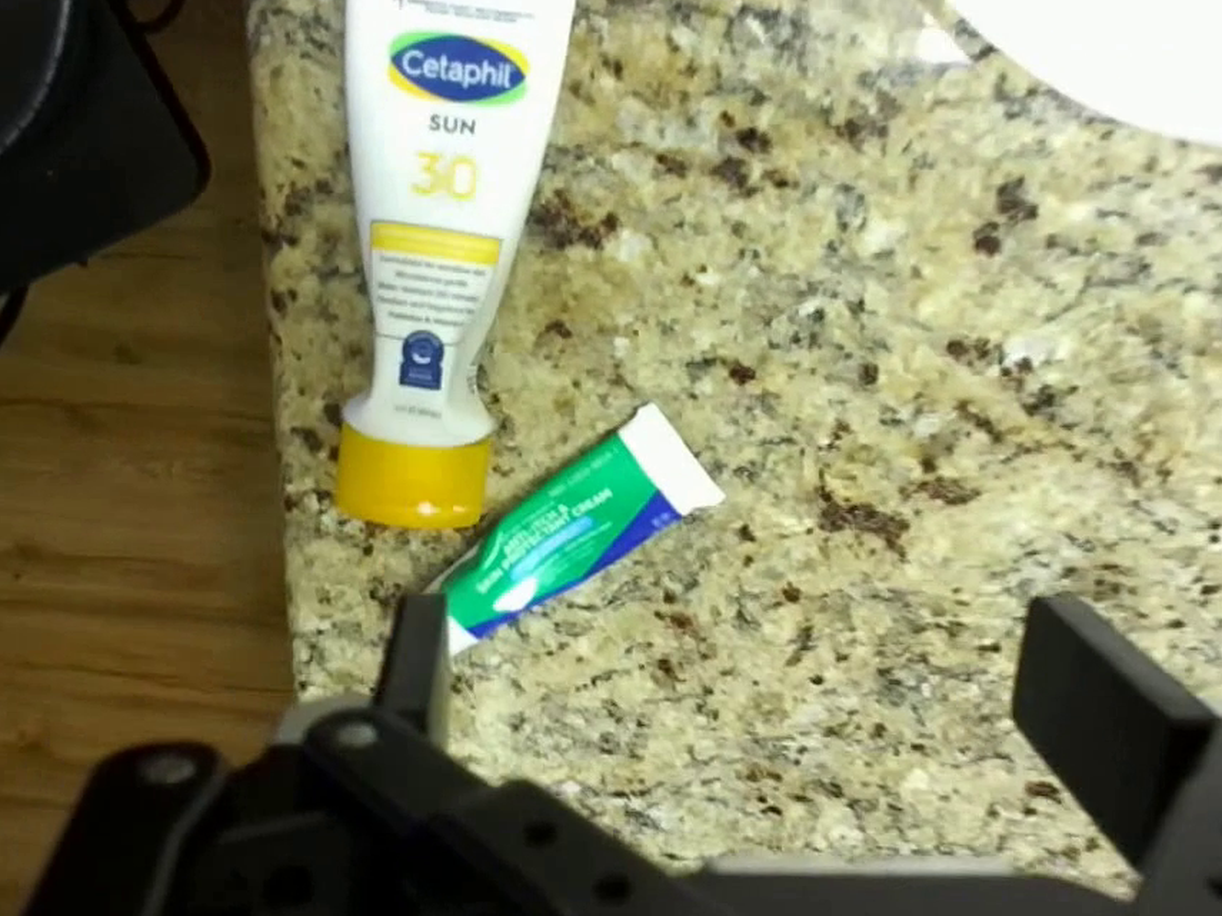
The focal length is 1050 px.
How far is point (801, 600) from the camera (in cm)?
35.1
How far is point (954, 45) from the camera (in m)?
0.265
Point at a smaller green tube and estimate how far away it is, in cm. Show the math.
Pixel: (565, 539)
Endpoints: (537, 489), (590, 579)
Size in the image = sqrt((590 - 537)**2 + (579 - 489)**2) = 104 px
Actual size ~ 3.5 cm
Distance = focal length * actual size / size in the image = 1050 * 3.5 / 104 = 35.3 cm
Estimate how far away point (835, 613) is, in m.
0.352
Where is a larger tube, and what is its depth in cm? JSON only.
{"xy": [450, 202], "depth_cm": 28.0}
